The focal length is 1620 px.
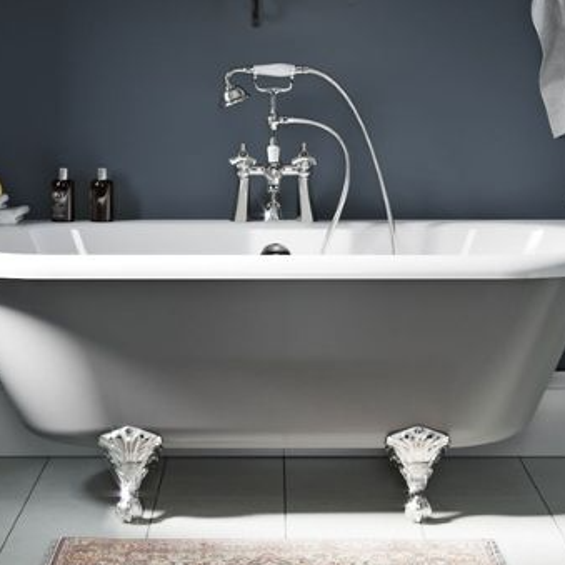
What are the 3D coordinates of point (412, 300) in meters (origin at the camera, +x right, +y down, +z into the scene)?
(0.28, 0.04, 3.54)

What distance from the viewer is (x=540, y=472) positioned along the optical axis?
419 cm

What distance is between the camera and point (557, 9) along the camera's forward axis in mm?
4157

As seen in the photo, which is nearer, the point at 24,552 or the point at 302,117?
the point at 24,552

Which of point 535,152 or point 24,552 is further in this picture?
point 535,152

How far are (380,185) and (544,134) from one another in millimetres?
457

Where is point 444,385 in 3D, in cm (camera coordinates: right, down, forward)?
(36, 23, 367)

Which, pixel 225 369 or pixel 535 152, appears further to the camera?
pixel 535 152

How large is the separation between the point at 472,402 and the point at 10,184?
1.40m

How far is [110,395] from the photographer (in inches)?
144

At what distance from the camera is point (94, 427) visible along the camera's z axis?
371 centimetres

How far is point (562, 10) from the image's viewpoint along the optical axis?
415 cm

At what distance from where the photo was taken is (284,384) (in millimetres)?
3640

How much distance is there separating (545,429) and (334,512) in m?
0.80

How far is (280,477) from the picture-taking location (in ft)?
13.5

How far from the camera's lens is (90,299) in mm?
3514

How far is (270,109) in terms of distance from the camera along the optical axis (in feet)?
14.0

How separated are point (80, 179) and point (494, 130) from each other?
111cm

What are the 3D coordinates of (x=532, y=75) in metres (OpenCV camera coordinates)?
(0.66, -0.55, 4.26)

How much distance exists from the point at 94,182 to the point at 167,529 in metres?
1.00

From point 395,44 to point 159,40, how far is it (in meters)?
0.63
